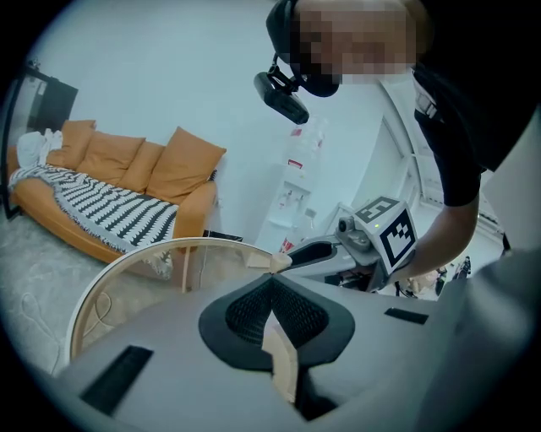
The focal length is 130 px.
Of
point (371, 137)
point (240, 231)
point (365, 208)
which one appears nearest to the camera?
point (365, 208)

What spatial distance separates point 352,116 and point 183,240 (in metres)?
2.036

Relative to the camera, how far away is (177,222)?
1.230 feet

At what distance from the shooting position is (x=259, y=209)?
1250 mm

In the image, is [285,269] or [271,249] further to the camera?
[271,249]

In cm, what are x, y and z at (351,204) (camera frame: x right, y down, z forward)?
(118.8, -14.8, 171.7)

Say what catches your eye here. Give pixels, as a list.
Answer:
- orange sofa (128, 164)
- striped blanket (111, 211)

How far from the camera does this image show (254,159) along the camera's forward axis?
1057 millimetres

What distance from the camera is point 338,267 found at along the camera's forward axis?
14.1 centimetres

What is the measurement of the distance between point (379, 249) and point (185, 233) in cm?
50.1

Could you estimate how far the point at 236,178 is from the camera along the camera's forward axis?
106.8cm

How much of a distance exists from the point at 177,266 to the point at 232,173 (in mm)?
847

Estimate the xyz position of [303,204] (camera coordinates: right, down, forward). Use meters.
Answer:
(0.258, -0.081, 1.019)

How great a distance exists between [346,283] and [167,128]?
1.330 meters

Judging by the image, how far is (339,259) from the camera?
5.88 inches

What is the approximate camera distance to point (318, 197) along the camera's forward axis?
4.752 feet

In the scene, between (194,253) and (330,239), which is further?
(194,253)

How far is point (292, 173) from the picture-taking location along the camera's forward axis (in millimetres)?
882
